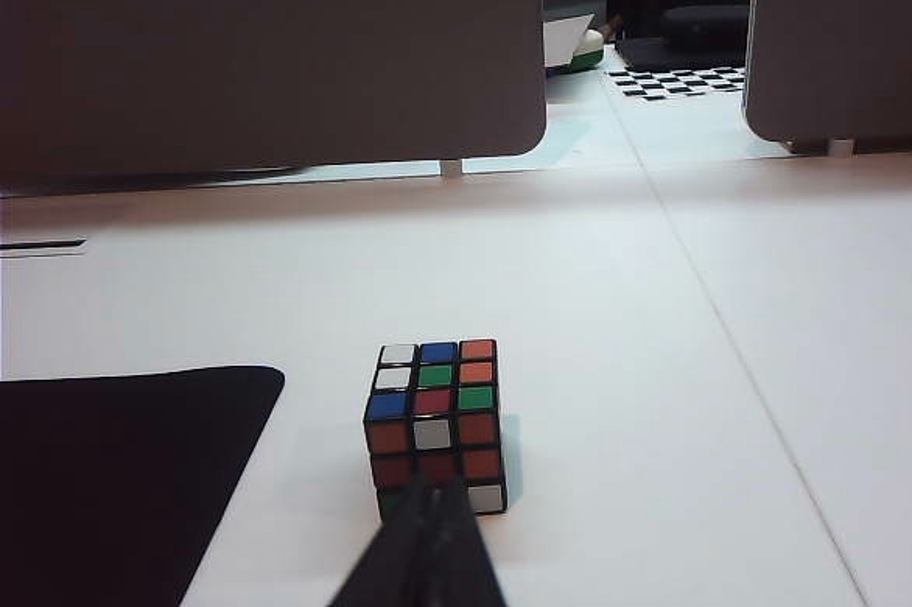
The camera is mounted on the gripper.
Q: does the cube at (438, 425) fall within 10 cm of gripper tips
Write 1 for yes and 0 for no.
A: 0
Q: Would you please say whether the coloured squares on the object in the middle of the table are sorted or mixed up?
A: Mixed up
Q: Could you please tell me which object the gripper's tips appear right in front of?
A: A multicoloured puzzle cube
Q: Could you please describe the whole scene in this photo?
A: A scrambled puzzle cube with coloured squares sits on a white table, with dark gripper tips in front of it. A black mat with a rounded corner lies to the left. Grey divider panels stand across the back, and a black-and-white checkered pattern is visible through the gap between them.
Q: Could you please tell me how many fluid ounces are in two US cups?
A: Two US cups contain 16 US fluid ounces.
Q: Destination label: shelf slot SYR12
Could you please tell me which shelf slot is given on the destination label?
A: The label gives shelf slot SYR12.
